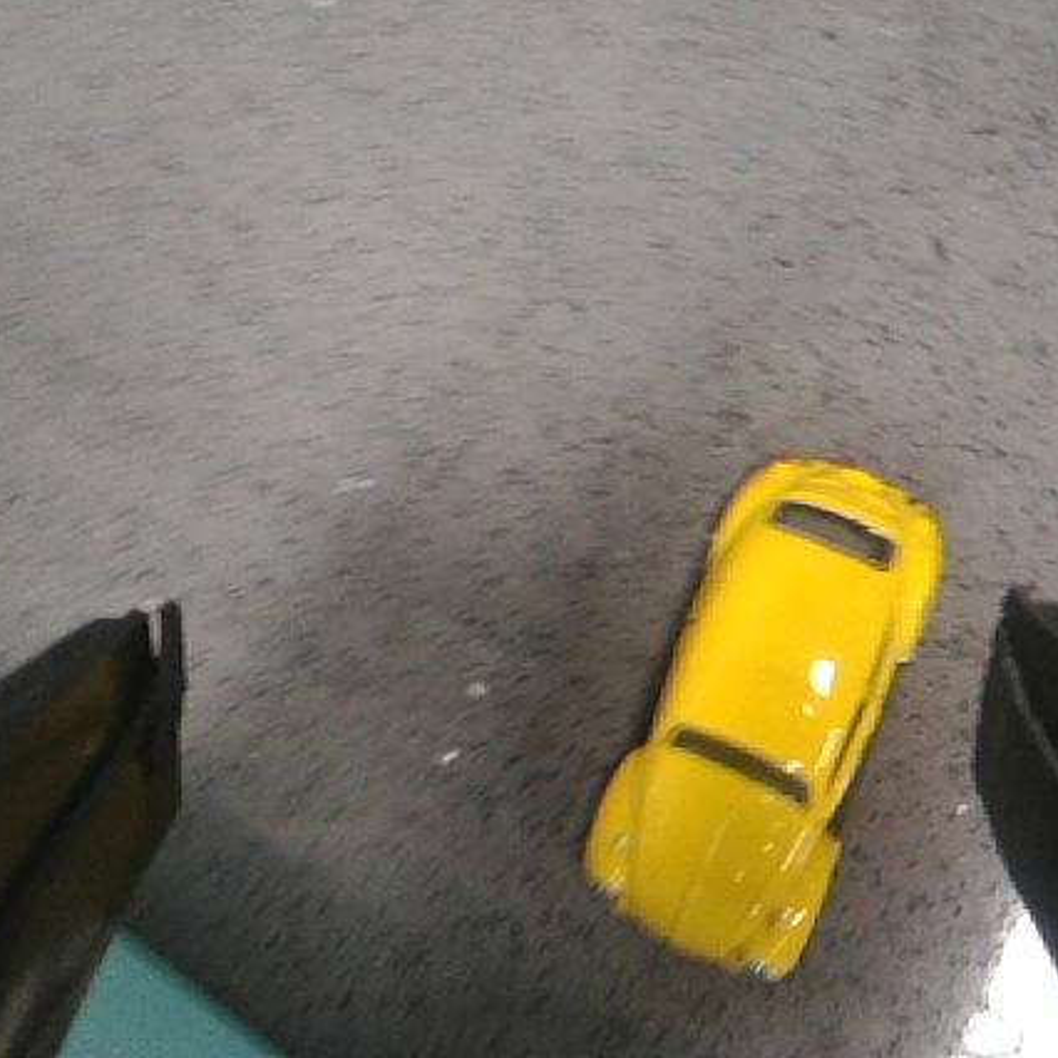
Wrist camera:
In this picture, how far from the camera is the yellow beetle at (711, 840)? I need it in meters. Around 0.235 meters.
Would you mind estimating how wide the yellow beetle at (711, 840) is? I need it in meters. The yellow beetle at (711, 840): about 0.040 meters.
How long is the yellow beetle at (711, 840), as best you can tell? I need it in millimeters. That's around 103 millimeters.
